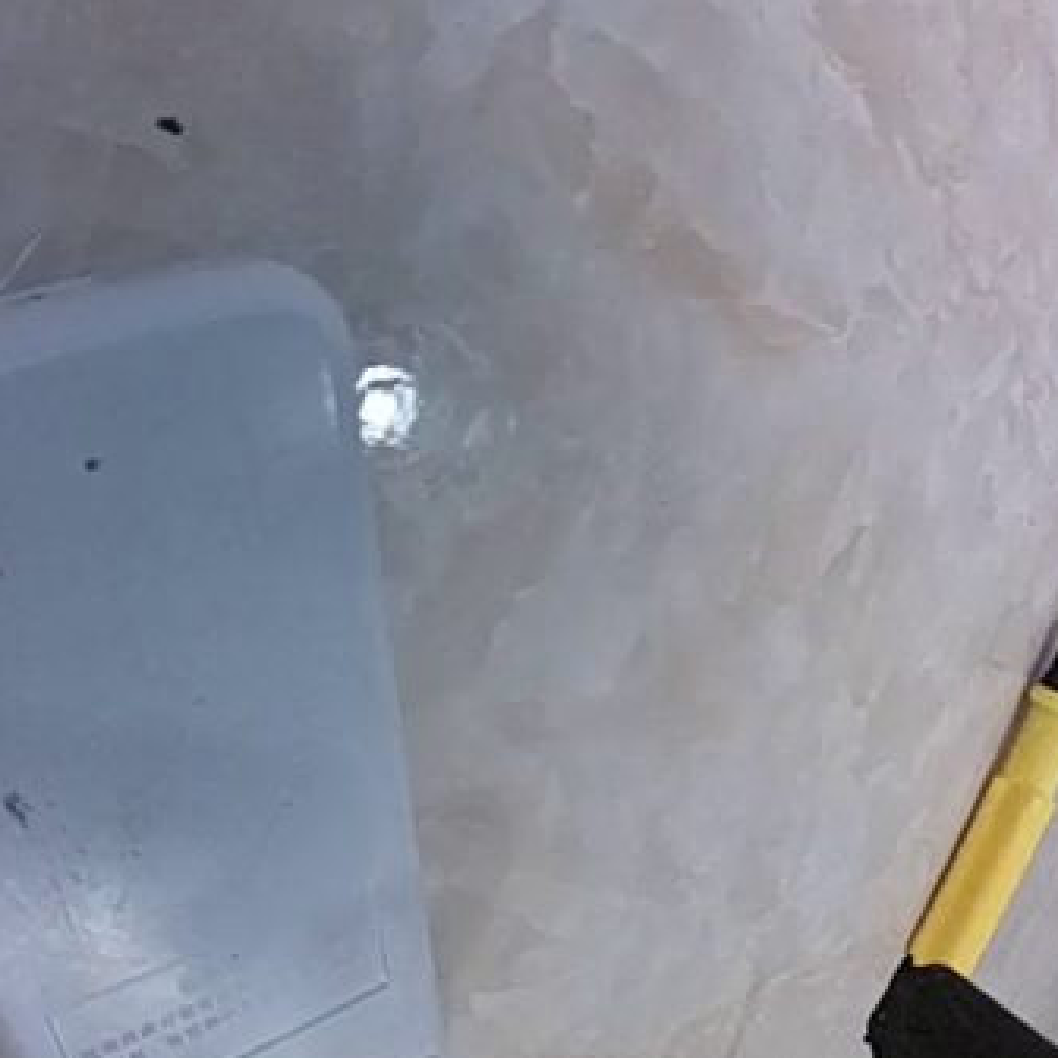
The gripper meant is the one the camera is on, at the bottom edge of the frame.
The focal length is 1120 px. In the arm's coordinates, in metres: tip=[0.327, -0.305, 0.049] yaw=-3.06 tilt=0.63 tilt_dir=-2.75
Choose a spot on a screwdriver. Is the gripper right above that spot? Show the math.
Screwdriver: pixel (999, 845)
Spot straight below the gripper: (285, 931)
Error right in the image ≈ 0.198 m
Error up in the image ≈ -0.078 m (measured parallel to the ground, though from here the point appears above the landing spot)
Image right, in the arm's axes = (cos(yaw), sin(yaw)) = (cos(-3.06), sin(-3.06)) = (-0.997, -0.082)
Image up, in the arm's axes = (-sin(yaw), cos(yaw)) = (0.082, -0.997)
Move = error right · image right + error up · image up = 0.198 · (-0.997, -0.082) + (-0.078) · (0.082, -0.997) = (-0.204, 0.062) m
Goal = tip + move = (0.327, -0.305) + (-0.204, 0.062) = (0.123, -0.243) m
Distance to move = √((-0.204)² + 0.062²) = 0.213 m
Lined up (within 0.02 m)? 0.213 ≥ 0.02, so no
